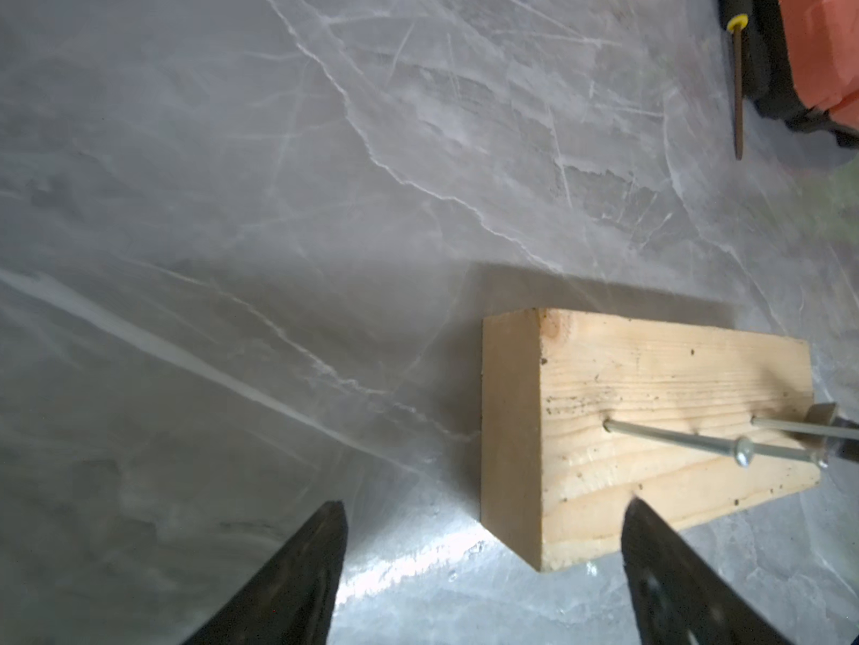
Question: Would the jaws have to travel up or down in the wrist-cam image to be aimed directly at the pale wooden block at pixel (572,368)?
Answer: up

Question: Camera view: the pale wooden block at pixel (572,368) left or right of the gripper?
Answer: right

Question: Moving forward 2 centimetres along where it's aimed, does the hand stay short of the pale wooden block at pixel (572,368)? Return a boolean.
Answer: true

